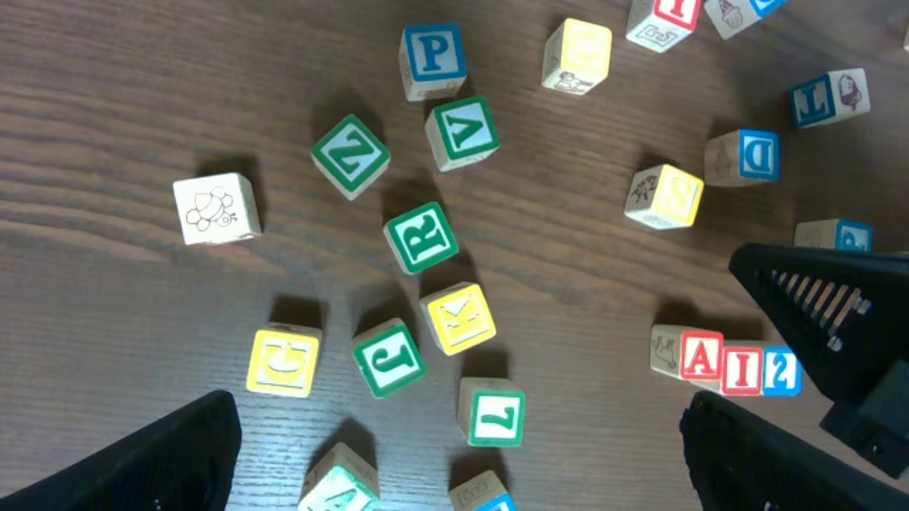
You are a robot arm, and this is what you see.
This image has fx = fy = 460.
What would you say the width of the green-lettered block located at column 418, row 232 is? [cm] 3.2 centimeters
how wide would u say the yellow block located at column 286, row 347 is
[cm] 3.1 centimeters
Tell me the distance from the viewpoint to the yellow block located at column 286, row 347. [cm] 22.4 centimeters
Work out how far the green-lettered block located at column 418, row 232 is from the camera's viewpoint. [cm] 24.0 centimeters
